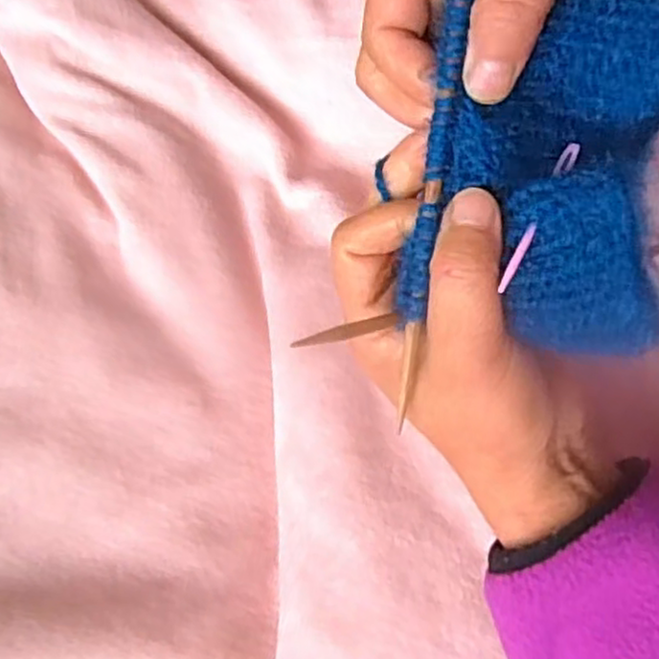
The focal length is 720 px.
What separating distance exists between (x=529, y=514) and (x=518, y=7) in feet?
0.551

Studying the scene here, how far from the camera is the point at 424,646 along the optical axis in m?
0.308

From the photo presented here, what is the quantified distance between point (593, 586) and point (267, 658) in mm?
190

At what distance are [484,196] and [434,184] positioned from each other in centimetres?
1.6

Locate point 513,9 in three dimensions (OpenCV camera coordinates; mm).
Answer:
(55, -95, 210)

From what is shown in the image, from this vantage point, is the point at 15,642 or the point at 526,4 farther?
the point at 15,642

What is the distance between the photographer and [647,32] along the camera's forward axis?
8.66 inches

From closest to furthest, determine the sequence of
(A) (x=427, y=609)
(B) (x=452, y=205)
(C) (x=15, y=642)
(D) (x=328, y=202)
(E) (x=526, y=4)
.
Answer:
(E) (x=526, y=4) < (B) (x=452, y=205) < (A) (x=427, y=609) < (C) (x=15, y=642) < (D) (x=328, y=202)

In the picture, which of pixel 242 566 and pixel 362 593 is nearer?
pixel 362 593

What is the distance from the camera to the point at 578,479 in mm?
265

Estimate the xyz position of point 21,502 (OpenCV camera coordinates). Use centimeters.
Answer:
(-17.2, 9.6, 40.2)

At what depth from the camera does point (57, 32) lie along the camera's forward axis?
451 millimetres

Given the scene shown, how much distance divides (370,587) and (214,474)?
121 millimetres

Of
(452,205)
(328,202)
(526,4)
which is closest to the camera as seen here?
(526,4)

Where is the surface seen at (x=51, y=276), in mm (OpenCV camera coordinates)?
(-175, -34, 443)

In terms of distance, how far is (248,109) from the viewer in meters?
0.461

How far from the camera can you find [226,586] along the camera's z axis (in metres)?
0.385

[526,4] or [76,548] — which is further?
[76,548]

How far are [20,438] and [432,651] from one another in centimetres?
25.2

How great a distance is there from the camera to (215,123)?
46.4 cm

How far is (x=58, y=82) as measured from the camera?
46.1cm

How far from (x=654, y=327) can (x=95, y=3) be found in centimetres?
40.3

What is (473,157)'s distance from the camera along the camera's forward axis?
9.11 inches
